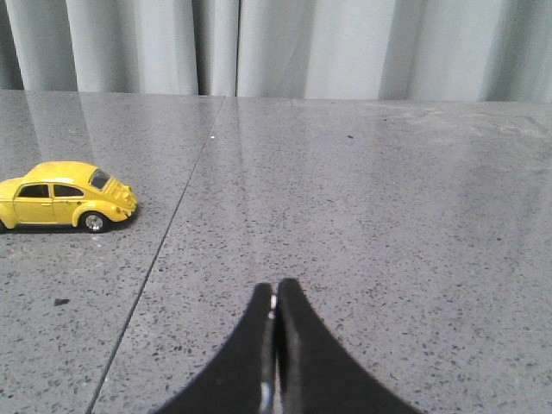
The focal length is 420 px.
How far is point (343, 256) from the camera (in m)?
0.282
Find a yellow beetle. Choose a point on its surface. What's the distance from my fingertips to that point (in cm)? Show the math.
Where the fingertips would meet: at (284, 313), depth ≈ 11.7 cm
Yellow beetle: at (73, 193), depth ≈ 29.2 cm
Ahead = object depth - fingertip depth = 29.2 - 11.7 = 17.5 cm
Right of the fingertips ≈ -13.9 cm
Down from the fingertips ≈ -3.4 cm
Straight-line distance = sqrt(ahead^2 + right^2 + down^2) = sqrt(17.5^2 + (-13.9)^2 + (-3.4)^2) = 22.6 cm
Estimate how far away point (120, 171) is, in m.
0.402
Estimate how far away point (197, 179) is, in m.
0.388
